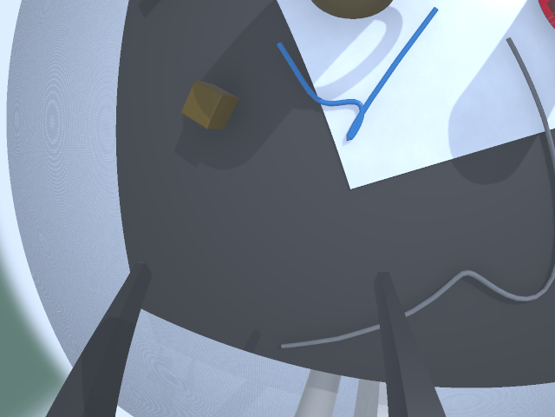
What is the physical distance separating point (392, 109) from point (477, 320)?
216 millimetres

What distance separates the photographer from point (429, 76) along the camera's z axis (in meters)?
0.167

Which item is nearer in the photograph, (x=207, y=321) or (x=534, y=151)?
(x=534, y=151)

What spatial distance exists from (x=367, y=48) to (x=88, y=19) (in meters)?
2.391

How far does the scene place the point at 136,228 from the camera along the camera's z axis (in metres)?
0.308

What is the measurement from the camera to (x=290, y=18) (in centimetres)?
18.8

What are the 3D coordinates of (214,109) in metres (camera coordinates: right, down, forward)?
(-0.050, -0.077, 0.200)

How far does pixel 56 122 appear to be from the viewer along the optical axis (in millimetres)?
1754

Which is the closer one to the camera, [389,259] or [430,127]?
[430,127]

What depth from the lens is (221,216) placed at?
0.852 ft

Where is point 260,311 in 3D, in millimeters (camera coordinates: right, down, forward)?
(-19, 110, 276)

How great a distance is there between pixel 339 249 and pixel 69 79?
2.466 meters

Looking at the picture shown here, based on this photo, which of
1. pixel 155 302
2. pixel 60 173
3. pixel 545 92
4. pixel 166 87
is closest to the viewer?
pixel 545 92

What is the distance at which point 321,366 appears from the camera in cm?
27.2

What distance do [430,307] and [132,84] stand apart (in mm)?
390

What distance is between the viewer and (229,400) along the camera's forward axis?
188.9 cm

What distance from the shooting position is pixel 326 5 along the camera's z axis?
0.161 m
